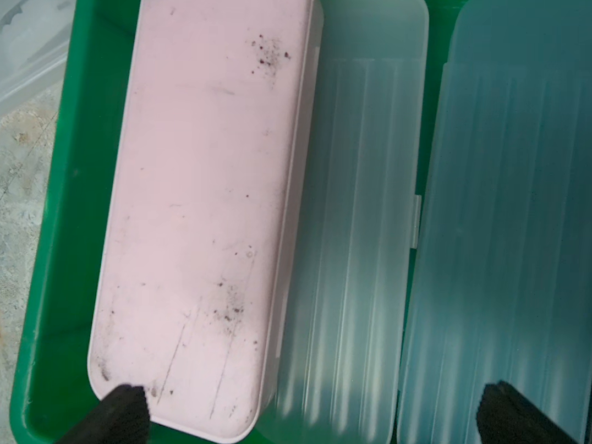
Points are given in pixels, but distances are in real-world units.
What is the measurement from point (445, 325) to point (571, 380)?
0.172 ft

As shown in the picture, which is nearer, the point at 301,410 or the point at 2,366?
the point at 301,410

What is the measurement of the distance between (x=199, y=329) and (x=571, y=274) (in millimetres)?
160

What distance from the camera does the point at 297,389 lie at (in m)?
0.184

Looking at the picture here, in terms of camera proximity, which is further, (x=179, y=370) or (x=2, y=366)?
(x=2, y=366)

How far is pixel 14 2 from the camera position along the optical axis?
0.815 ft

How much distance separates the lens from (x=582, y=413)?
0.157 meters

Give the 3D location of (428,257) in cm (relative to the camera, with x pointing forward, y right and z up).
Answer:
(17.2, 6.1, -1.5)

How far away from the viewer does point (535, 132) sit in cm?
16.3

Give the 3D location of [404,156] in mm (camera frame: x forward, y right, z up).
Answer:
(176, 52, 30)

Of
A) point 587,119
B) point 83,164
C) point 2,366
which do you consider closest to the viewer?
point 587,119

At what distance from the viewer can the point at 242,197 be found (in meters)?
0.160

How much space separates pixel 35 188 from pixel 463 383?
0.902 feet

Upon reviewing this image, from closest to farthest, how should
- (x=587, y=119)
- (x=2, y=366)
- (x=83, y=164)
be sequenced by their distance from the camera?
(x=587, y=119) → (x=83, y=164) → (x=2, y=366)

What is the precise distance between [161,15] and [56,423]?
0.616 feet

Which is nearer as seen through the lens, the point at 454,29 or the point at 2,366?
the point at 454,29

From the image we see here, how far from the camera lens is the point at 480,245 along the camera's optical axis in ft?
0.549

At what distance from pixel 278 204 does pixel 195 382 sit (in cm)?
7.9

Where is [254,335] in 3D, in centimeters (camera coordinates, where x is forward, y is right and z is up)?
(15.8, -1.7, -4.3)

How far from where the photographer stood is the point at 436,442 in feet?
0.557

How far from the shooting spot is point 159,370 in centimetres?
16.7

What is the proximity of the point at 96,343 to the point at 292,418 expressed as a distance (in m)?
0.098

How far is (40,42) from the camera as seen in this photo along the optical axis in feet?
0.801
